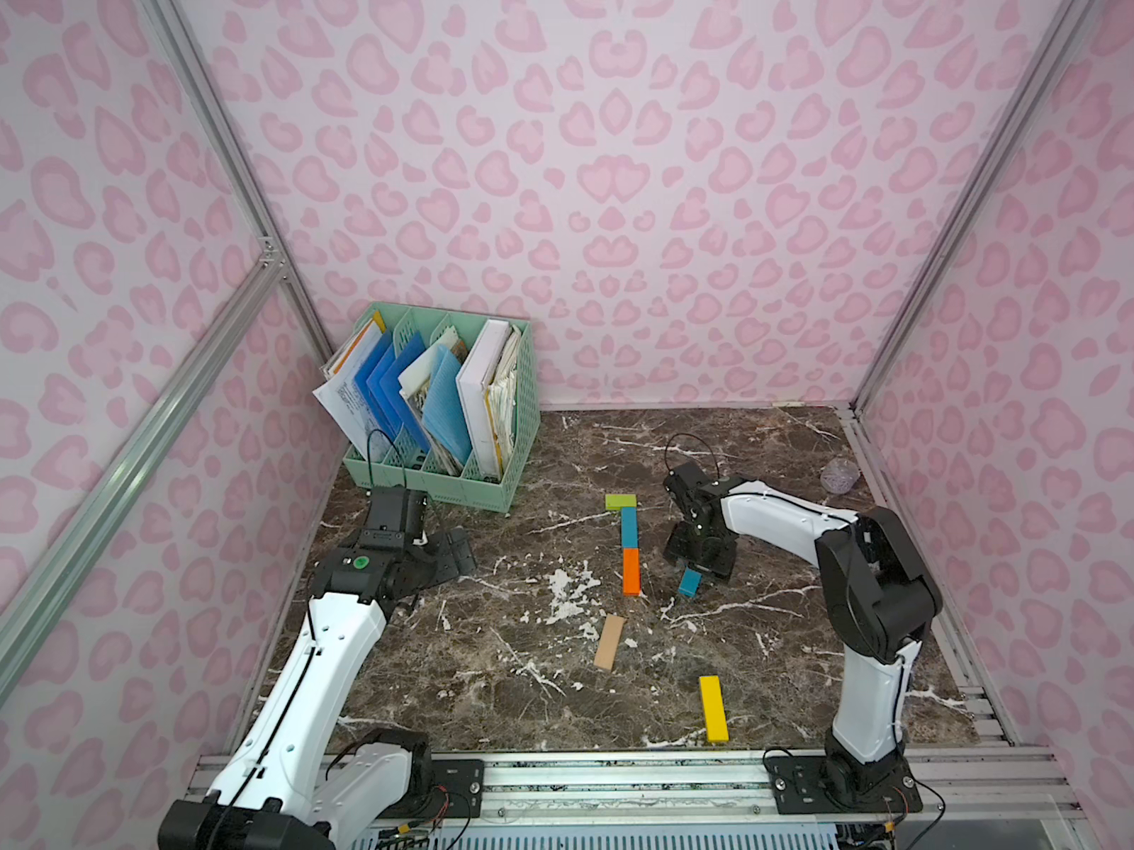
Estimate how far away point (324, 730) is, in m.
0.448
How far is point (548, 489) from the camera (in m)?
1.091
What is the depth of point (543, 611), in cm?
92.2
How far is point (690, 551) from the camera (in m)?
0.863
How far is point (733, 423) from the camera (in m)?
1.206
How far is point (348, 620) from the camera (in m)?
0.492
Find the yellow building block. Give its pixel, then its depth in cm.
(712, 695), 82.3 cm
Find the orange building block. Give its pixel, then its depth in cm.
(631, 556), 97.8 cm
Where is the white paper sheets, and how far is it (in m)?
(337, 391), 0.938 m
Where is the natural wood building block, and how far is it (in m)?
(611, 636), 0.886 m
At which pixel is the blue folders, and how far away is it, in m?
(381, 370), 0.989 m
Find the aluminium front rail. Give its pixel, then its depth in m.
(561, 786), 0.765 m
